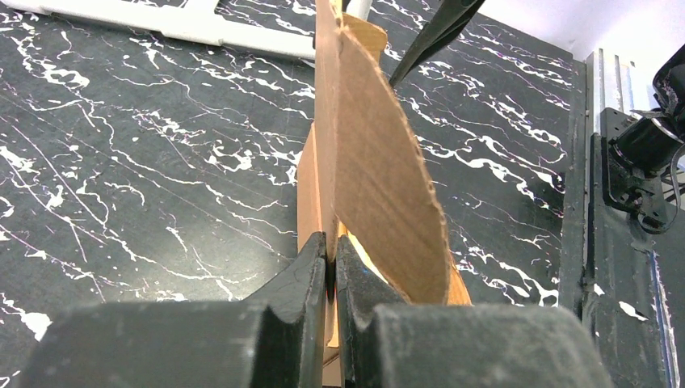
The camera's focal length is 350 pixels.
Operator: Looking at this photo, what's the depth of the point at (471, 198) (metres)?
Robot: around 0.366 m
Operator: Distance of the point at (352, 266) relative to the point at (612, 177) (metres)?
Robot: around 0.469 m
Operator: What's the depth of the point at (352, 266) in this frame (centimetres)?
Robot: around 10.2 cm
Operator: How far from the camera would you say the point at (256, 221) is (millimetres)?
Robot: around 300 mm
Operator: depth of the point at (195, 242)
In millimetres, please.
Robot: around 279 mm
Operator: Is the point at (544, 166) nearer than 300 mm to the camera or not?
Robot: nope
